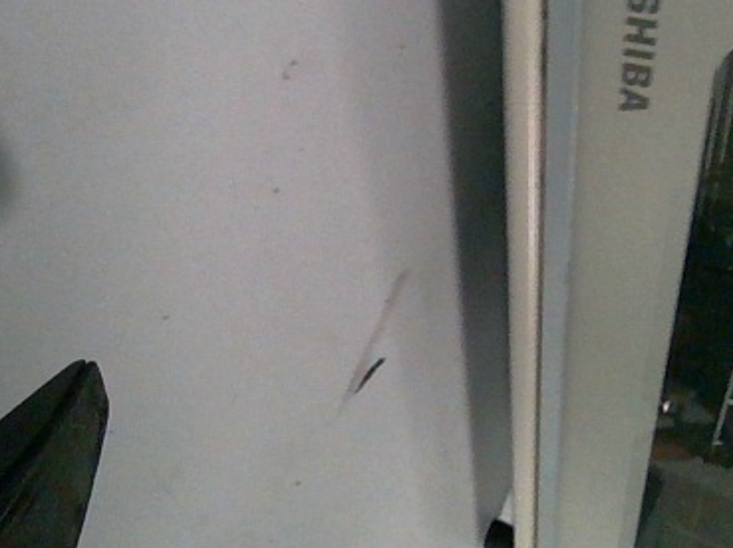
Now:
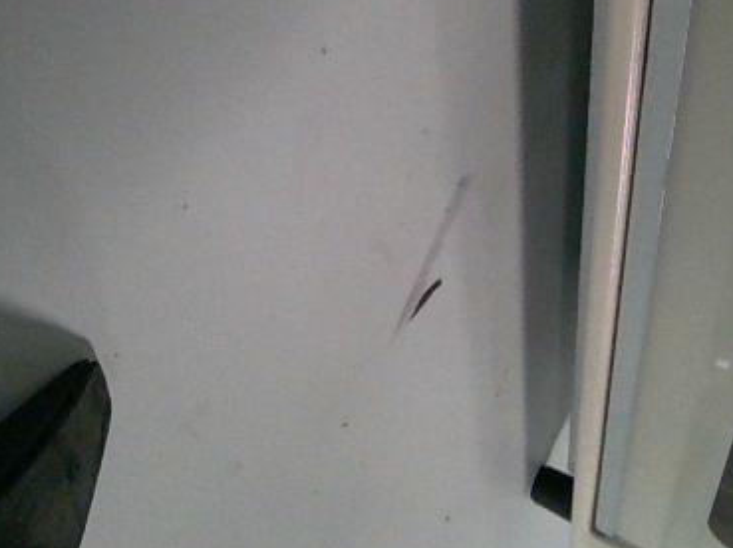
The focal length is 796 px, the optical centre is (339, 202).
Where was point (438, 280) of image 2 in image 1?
[380, 359]
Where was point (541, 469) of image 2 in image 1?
[492, 522]
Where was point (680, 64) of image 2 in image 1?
[570, 190]
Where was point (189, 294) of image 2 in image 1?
[167, 383]
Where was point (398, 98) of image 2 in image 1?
[339, 219]
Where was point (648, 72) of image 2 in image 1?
[546, 195]
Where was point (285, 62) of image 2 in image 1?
[244, 205]
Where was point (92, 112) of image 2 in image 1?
[99, 258]
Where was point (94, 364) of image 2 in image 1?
on the gripper
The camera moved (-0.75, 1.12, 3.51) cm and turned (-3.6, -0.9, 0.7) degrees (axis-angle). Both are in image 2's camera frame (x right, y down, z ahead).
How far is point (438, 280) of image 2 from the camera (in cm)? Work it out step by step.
Match in image 1: (380, 359)
Lens distortion: small
Corrected for the turn = (380, 359) rotated by (3.6, 0.9, -0.7) degrees = (394, 307)
Parallax in x = 394 − 438 = -44 px
Pixels from centre = 394 − 339 = 55 px
Depth = (focal length × move right − pixels from centre × move ahead) ÷ parallax = (796 × (-0.75) − 55 × 3.51) ÷ (-44) = (-597 − 193.05) ÷ (-44) = -790.05 ÷ (-44) = 18.0 cm
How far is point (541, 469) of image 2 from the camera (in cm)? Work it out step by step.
Match in image 1: (492, 522)
Lens distortion: small
Corrected for the turn = (492, 522) rotated by (3.6, 0.9, -0.7) degrees = (505, 464)
Parallax in x = 505 − 541 = -36 px
Pixels from centre = 505 − 339 = 166 px
Depth = (focal length × move right − pixels from centre × move ahead) ÷ parallax = (796 × (-0.75) − 166 × 3.51) ÷ (-36) = (-597 − 582.66) ÷ (-36) = -1179.66 ÷ (-36) = 32.8 cm
